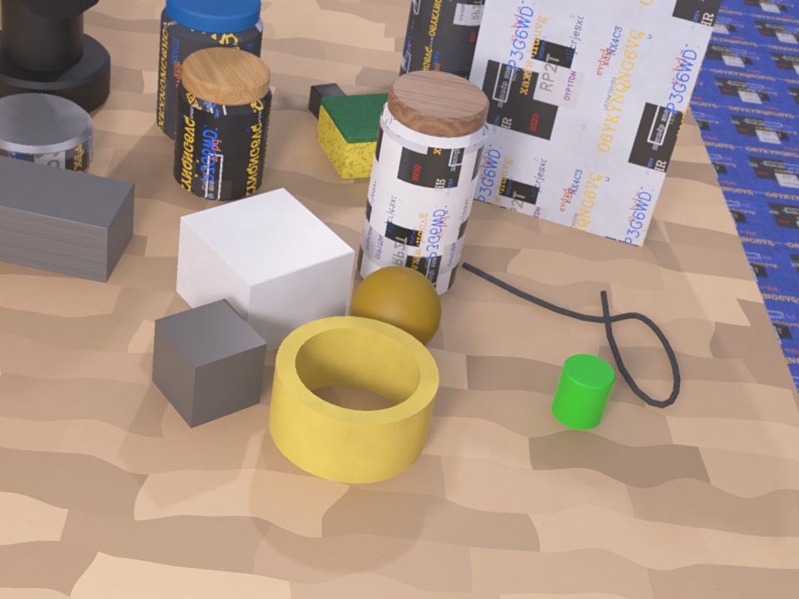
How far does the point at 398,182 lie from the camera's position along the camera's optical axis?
2.814 feet

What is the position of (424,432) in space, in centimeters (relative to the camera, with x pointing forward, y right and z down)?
(77.9, 1.5, 8.0)

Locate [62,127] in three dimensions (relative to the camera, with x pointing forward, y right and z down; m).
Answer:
(0.963, -0.251, -0.128)

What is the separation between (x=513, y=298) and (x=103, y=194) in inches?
11.77

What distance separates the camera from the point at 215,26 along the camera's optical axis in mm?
966

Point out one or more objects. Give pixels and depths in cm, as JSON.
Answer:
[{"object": "jar", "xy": [222, 124], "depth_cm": 93.3}, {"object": "can", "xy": [46, 131], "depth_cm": 95.6}]

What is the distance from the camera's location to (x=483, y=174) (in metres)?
1.020

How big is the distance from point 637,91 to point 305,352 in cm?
33.1

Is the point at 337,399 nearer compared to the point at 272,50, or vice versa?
the point at 337,399

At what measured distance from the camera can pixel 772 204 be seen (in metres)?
2.470

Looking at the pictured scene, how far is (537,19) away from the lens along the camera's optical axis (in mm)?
936

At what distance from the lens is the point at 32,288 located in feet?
2.837

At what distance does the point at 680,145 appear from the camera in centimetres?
116.2

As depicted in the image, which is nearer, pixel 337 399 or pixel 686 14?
pixel 337 399

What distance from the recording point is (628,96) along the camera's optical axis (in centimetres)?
94.9

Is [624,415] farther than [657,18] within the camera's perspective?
No

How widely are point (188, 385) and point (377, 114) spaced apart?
355 mm

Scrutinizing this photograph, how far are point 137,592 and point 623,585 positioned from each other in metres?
0.271
